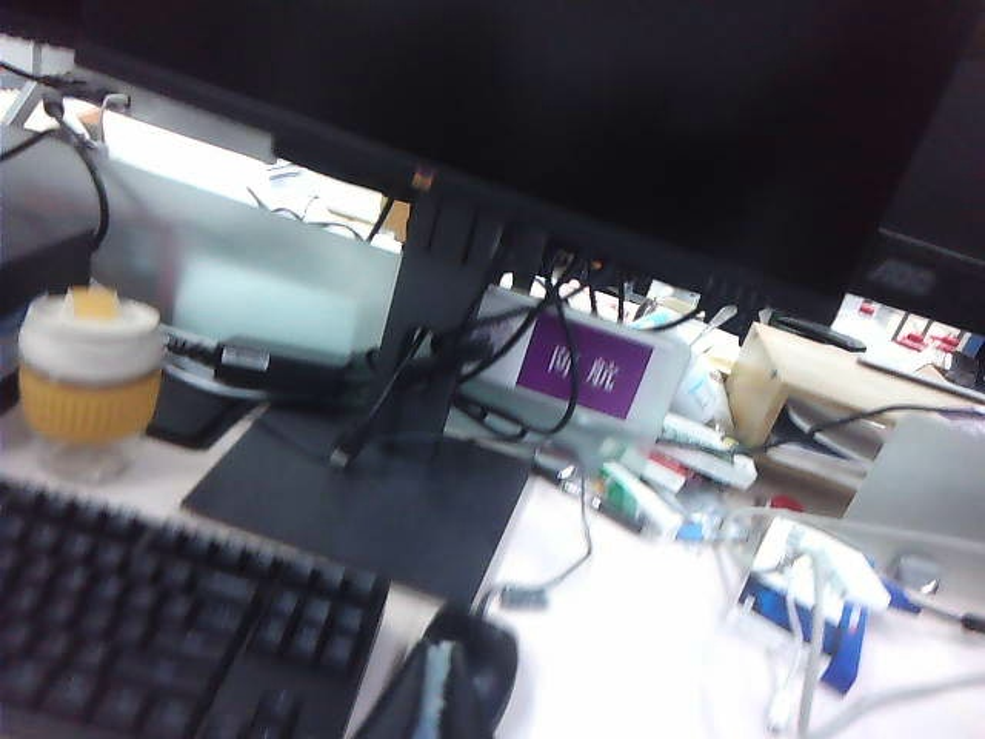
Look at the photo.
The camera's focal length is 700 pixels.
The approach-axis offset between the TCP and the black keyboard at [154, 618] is 0.201 m.
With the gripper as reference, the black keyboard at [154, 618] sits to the left.
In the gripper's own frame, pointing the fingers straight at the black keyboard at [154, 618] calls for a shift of 0.182 m to the left and 0.221 m down.
